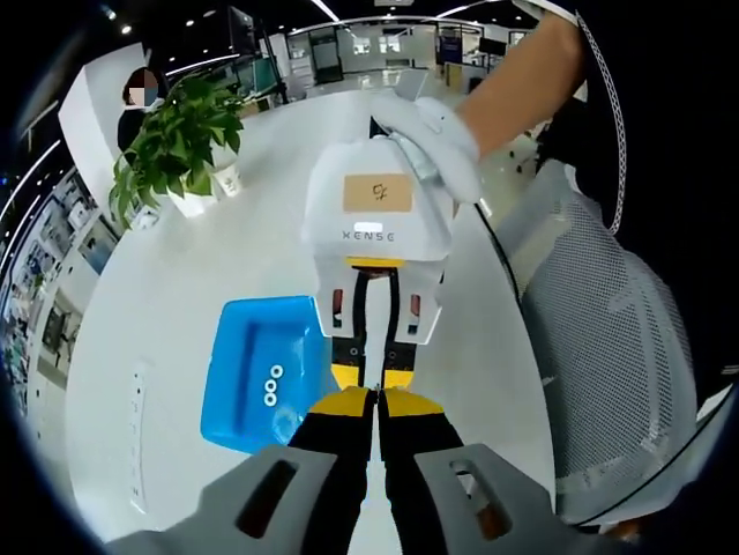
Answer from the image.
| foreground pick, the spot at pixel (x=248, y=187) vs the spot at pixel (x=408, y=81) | The spot at pixel (x=248, y=187) |
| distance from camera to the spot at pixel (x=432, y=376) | 9.4 inches |
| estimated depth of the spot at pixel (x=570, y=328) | 8.4 inches |
